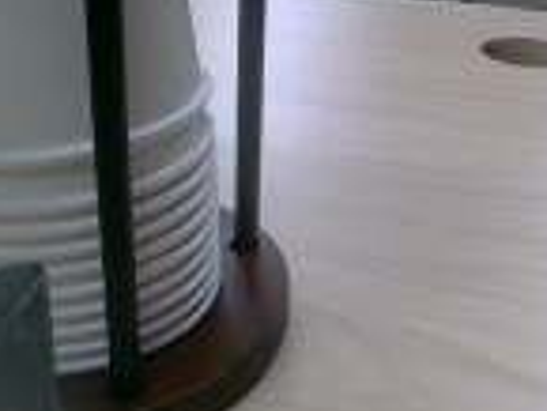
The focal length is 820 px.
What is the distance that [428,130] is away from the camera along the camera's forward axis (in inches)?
13.23

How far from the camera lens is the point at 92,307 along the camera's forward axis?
0.175 meters

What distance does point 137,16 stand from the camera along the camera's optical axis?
16.2 centimetres

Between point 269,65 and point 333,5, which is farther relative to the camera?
point 333,5

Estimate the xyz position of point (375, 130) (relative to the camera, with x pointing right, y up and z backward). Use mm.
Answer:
(42, 30, -336)

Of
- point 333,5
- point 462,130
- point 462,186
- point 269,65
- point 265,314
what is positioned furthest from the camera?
point 333,5

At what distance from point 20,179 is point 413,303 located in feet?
0.382

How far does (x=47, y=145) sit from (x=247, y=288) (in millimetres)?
74

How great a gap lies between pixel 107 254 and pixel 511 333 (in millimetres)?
113

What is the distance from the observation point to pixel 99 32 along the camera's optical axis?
14.3cm

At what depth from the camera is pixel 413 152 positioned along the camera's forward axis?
1.039 feet

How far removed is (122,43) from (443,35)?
33.3 centimetres

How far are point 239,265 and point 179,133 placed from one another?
5.8 centimetres

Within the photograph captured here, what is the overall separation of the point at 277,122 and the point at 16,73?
19.6 centimetres

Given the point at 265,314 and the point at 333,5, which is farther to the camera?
the point at 333,5

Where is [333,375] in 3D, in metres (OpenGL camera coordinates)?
(0.015, -0.042, -0.202)

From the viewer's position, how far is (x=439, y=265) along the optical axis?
24.6 cm

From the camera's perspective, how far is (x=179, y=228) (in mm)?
186

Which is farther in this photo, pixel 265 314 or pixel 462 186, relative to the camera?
pixel 462 186

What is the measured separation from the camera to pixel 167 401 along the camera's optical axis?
6.98 inches

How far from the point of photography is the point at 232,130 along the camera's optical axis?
33.5cm

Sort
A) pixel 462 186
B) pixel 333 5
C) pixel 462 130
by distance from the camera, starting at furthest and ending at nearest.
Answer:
1. pixel 333 5
2. pixel 462 130
3. pixel 462 186

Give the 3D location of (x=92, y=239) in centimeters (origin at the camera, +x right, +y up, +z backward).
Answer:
(-3.7, -0.7, -16.9)
